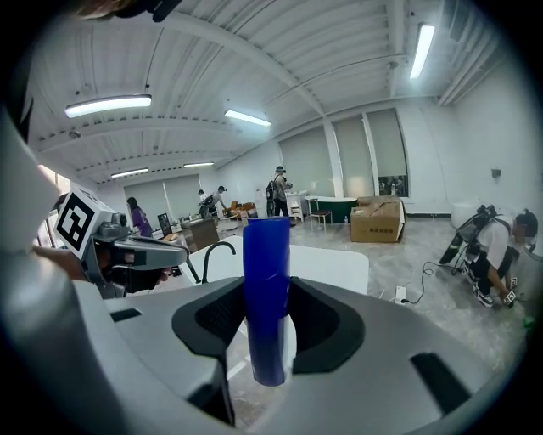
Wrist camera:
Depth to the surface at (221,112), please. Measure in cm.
around 223.4 centimeters
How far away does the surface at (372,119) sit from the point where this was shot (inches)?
around 85.3 inches
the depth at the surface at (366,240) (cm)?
around 180.0 centimeters
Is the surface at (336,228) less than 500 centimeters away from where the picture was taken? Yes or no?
yes
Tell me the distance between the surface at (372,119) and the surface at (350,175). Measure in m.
around 1.546 meters
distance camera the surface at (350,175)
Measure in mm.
around 2990 millimeters
